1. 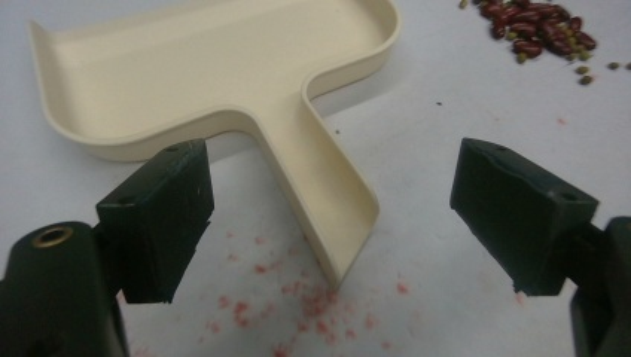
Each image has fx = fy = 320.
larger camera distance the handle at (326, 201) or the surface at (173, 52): surface at (173, 52)
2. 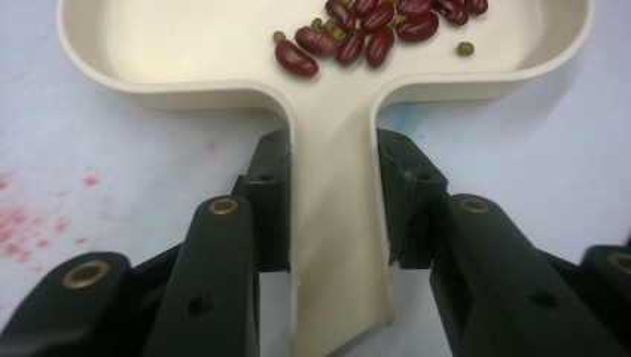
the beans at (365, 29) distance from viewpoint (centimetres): 11
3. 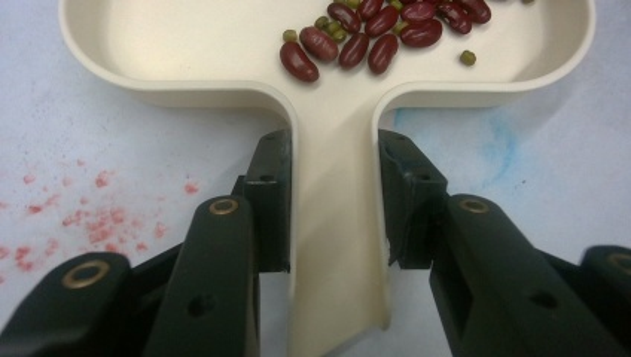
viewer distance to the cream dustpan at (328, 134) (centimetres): 10
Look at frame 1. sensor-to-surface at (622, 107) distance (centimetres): 17
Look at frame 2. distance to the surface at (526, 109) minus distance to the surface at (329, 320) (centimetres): 2
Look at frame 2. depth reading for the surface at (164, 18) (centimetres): 12
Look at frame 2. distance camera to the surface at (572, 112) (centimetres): 12
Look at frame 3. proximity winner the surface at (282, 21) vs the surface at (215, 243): surface at (215, 243)
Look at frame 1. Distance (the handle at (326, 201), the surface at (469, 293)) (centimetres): 7
